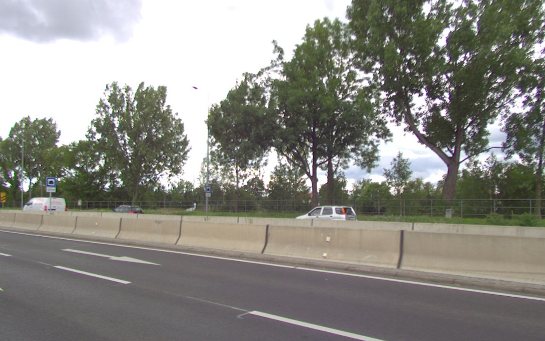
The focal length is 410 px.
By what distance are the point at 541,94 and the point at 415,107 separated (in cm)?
904

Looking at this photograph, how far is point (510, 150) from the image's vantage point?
103 feet

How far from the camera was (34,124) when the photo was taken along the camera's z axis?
72414 mm

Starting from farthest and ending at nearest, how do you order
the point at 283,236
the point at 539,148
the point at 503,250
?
1. the point at 539,148
2. the point at 283,236
3. the point at 503,250

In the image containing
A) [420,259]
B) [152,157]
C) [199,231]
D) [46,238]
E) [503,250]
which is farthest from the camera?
[152,157]

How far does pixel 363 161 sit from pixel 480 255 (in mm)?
31450

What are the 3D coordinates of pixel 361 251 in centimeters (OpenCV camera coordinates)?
(186, 167, 866)

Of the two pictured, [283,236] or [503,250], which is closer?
[503,250]

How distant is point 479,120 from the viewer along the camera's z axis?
30.4 m

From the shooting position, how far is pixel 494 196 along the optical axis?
32166 mm

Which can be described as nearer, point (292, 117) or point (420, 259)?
point (420, 259)

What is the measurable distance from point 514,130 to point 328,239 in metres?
27.4

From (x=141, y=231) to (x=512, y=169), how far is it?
1205 inches

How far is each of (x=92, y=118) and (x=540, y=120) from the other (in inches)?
1899

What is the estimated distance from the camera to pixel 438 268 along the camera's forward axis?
7519 millimetres

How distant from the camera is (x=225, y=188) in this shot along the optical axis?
50.9 meters

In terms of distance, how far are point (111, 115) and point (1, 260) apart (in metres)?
47.3

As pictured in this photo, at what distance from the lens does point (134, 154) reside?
5501 cm

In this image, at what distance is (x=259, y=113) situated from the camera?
1035 inches

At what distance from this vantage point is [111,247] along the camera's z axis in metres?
12.5

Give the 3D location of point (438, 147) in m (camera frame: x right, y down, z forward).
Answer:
(12.59, -1.68, 31.83)

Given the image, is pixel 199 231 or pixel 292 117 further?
pixel 292 117

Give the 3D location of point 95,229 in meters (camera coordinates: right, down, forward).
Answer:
(-6.90, 2.25, 15.75)
